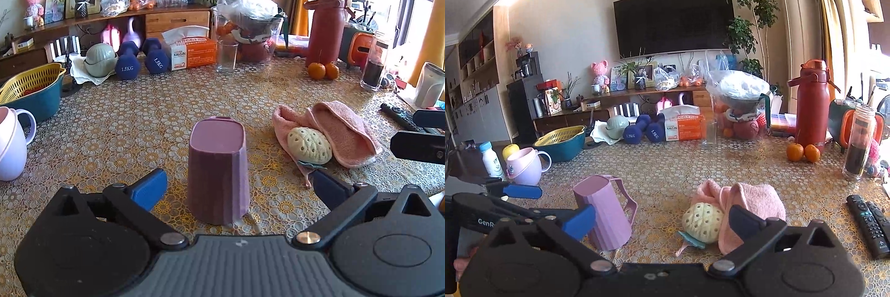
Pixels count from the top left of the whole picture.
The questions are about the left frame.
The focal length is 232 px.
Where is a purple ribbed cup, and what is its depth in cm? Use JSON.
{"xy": [217, 171], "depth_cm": 20.5}
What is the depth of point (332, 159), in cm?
35.2
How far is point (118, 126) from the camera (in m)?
0.374
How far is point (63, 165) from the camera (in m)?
0.276
